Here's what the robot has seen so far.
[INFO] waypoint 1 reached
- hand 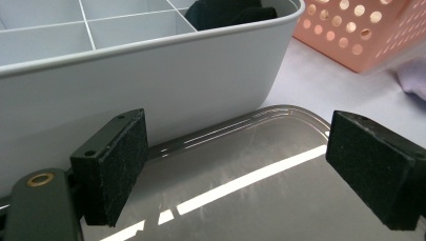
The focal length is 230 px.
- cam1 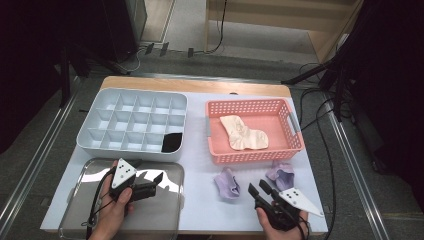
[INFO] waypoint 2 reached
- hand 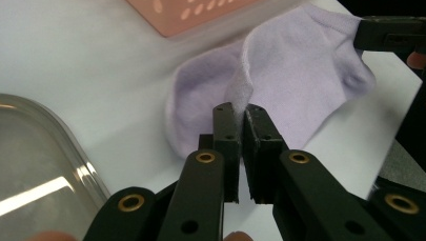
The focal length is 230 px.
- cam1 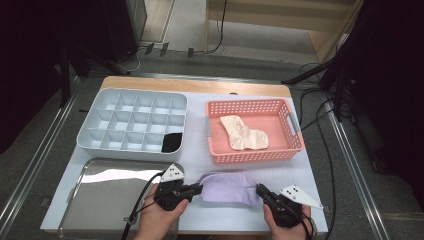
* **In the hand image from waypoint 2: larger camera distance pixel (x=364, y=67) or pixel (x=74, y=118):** pixel (x=364, y=67)
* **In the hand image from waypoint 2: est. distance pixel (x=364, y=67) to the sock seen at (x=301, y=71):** 5.9 cm
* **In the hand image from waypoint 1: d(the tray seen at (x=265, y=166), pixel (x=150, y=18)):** 13.0 cm
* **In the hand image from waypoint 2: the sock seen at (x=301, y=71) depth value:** 17.3 cm
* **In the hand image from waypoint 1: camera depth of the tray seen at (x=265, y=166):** 14.6 cm
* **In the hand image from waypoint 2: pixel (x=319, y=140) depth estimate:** 19.4 cm
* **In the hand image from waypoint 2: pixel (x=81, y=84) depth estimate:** 13.7 cm
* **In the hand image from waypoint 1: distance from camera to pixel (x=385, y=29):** 19.2 cm
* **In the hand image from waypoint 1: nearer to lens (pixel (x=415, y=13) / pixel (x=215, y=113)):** pixel (x=215, y=113)
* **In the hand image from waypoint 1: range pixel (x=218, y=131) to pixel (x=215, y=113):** 1.6 cm
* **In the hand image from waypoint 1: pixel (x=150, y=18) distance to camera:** 16.3 cm
